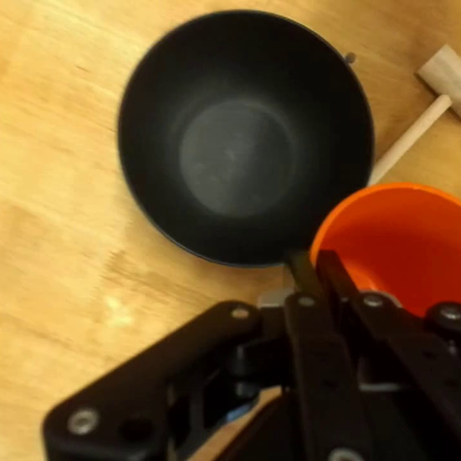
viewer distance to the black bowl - 0.374 meters
